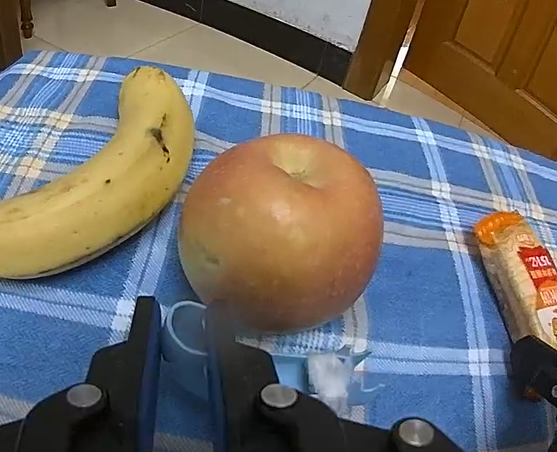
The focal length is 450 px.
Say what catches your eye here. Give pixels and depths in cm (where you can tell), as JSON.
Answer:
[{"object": "yellow banana", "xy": [78, 204], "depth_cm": 14.1}, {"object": "red-yellow apple", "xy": [280, 233], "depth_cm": 12.4}, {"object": "pale blue plastic scrap", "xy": [182, 344]}]

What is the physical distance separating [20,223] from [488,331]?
8.00 inches

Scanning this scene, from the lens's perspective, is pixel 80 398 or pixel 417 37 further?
pixel 417 37

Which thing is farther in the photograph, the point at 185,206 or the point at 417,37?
the point at 417,37

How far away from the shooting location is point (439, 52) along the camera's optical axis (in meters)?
1.469

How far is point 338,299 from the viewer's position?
0.140m

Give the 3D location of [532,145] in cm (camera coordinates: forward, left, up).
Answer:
(138.4, -92.6, 26.2)

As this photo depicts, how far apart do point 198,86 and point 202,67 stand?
1.141 meters

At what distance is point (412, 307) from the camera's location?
0.618 ft

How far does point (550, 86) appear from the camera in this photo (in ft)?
4.120

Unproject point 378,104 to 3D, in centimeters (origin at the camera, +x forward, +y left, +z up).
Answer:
(138.9, -33.6, 38.5)

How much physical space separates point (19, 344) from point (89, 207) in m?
0.056

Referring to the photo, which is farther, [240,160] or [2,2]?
[2,2]

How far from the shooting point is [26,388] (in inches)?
4.84

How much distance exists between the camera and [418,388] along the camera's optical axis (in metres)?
0.164

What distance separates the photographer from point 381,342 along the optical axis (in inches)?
6.81

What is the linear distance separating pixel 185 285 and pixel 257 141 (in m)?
0.061

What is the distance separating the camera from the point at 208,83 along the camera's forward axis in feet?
0.853
